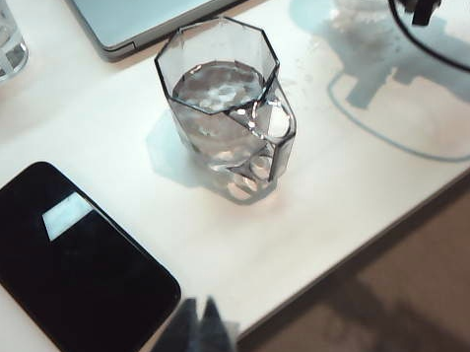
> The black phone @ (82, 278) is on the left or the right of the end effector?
Left for the black phone @ (82, 278).
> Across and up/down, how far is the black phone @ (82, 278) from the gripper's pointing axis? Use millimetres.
You'd move 105 millimetres to the left and 160 millimetres down.
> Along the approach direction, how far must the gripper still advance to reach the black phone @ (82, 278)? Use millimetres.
Approximately 162 millimetres.
